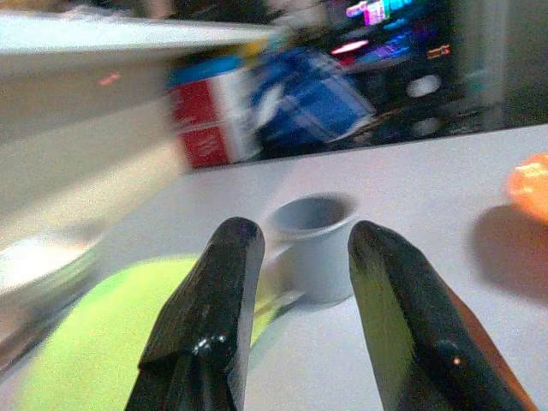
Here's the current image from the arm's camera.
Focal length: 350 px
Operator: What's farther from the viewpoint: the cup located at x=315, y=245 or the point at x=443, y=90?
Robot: The point at x=443, y=90.
